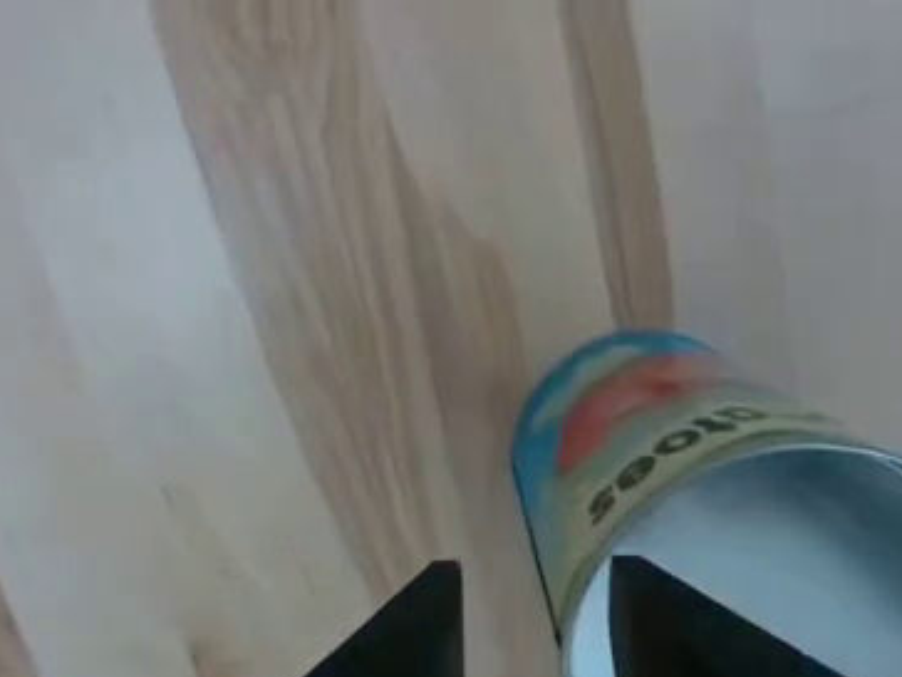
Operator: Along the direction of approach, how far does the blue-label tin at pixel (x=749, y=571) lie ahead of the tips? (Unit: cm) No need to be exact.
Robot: 3
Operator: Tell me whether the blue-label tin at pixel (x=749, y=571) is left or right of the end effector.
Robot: right
